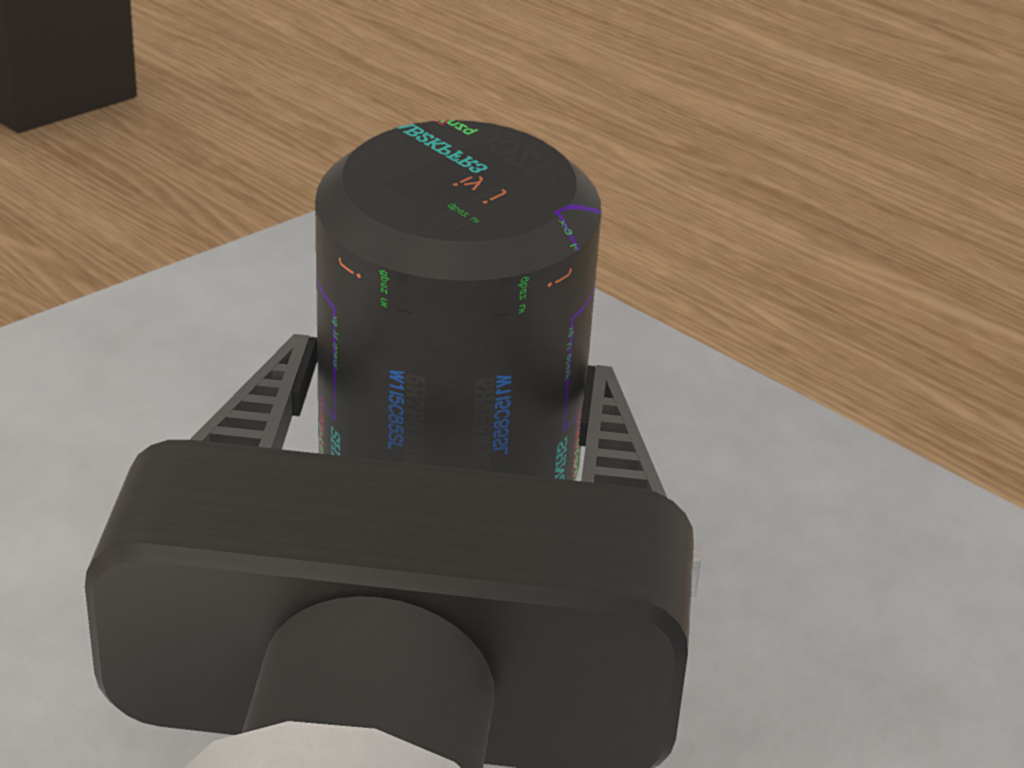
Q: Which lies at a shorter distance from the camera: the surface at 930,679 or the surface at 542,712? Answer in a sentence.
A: It looks like the surface at 542,712 is nearer.
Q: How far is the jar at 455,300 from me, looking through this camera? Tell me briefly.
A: Roughly 0.427 m.
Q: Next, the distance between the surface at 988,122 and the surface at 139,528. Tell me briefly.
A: 2.816 m or so.
